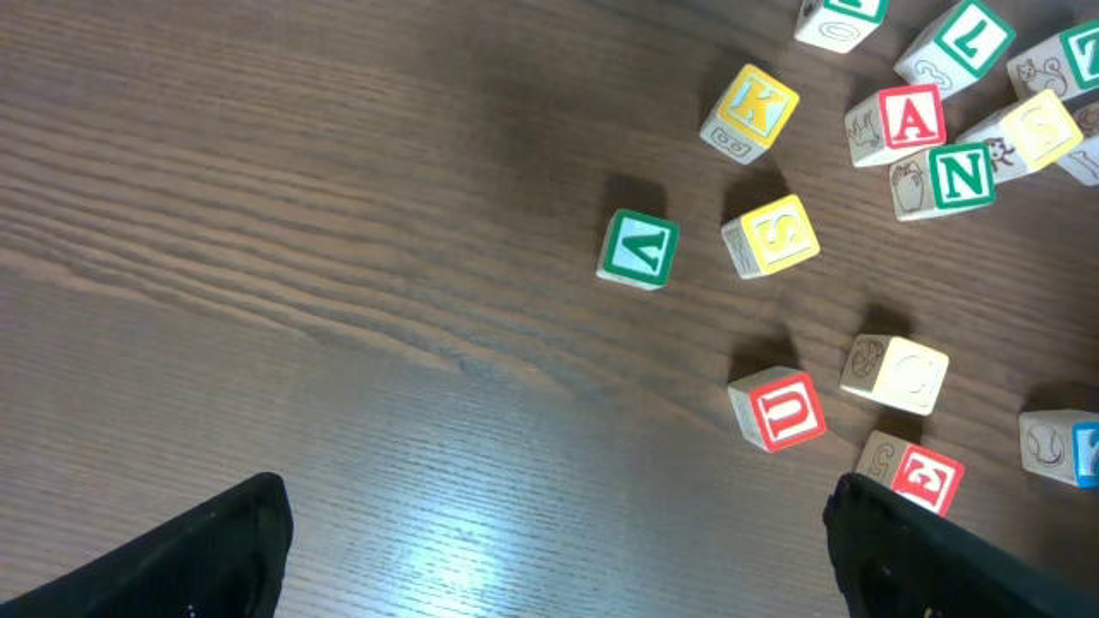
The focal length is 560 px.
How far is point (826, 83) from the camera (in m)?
0.292
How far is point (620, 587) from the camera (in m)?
0.284
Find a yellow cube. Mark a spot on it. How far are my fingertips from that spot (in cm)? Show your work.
Where the fingertips would meet: at (548, 508), depth: about 9.5 cm
Yellow cube: at (768, 237), depth: about 25.9 cm
Ahead = object depth - fingertip depth = 25.9 - 9.5 = 16.4 cm
Right of the fingertips: about 10.1 cm
Down from the fingertips: about -6.8 cm
Distance = sqrt(ahead^2 + right^2 + down^2) = sqrt(16.4^2 + 10.1^2 + (-6.8)^2) = 20.4 cm
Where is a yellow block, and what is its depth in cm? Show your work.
Location: (758, 105)
Edge pixels: (730, 87), (784, 123)
Size in the image = sqrt((784 - 730)^2 + (123 - 87)^2) = 65 px
Real size: about 3.1 cm
Distance from the camera = focal length * real size / size in the image = 560 * 3.1 / 65 = 26.7 cm
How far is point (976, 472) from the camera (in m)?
0.288
